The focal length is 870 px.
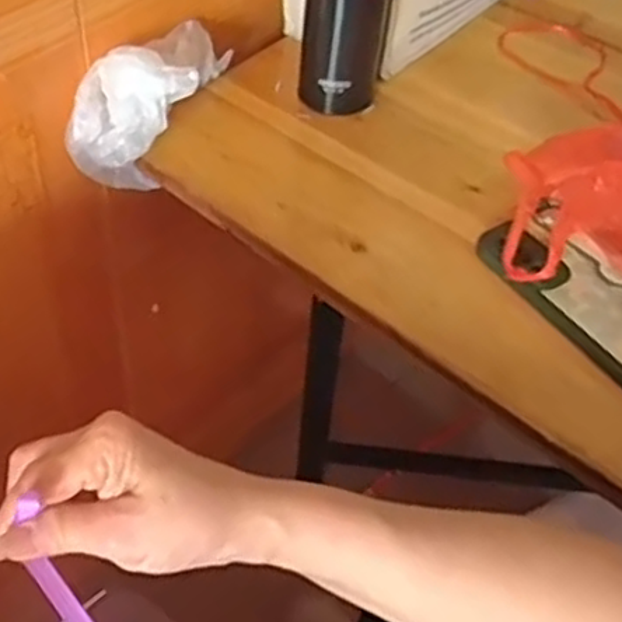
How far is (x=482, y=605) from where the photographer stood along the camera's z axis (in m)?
0.418

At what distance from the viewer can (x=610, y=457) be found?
0.536 m

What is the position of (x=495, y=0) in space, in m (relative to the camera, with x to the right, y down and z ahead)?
(0.176, -0.305, 0.856)

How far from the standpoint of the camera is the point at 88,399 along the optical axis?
0.934 m

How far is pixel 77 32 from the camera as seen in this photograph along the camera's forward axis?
2.110 feet

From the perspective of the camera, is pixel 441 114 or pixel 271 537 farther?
pixel 441 114

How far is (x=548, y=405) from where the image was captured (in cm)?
55.7

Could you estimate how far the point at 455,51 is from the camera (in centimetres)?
80.6

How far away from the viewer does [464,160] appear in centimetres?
70.6

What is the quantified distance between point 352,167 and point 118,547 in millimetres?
382

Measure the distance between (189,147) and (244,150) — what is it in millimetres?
44

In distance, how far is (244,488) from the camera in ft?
1.370

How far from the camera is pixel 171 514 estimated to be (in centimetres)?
39.8

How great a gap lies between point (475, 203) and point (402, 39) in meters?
0.178

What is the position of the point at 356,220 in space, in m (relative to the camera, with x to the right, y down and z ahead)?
(0.031, -0.069, 0.651)

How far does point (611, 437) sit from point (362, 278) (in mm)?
179

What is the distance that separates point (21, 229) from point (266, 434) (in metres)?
0.546

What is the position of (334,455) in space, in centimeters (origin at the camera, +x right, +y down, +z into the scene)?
(2.5, 19.2, 122.8)

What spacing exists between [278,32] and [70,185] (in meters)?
0.249
